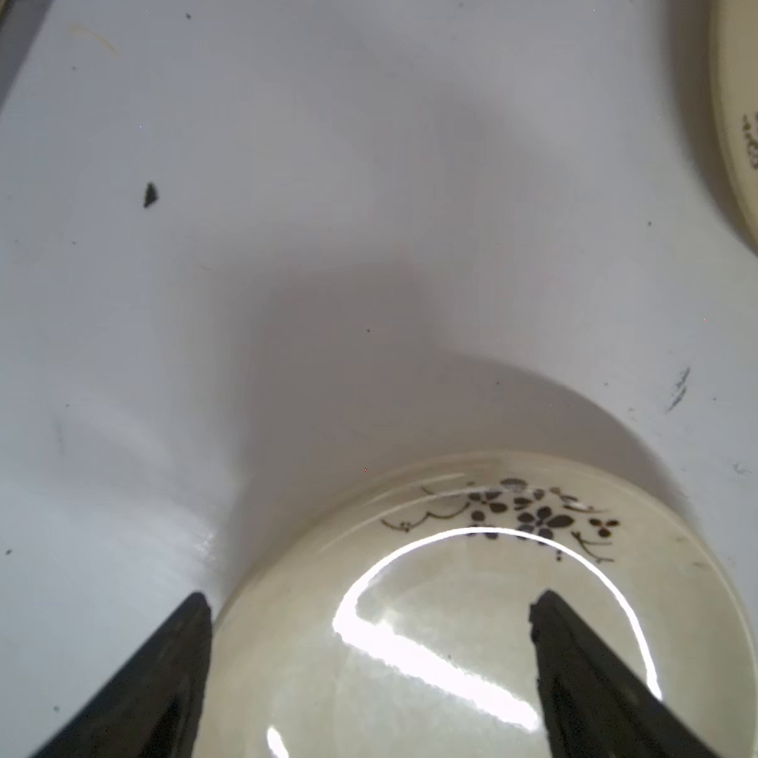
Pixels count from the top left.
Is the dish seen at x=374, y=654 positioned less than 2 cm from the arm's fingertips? No
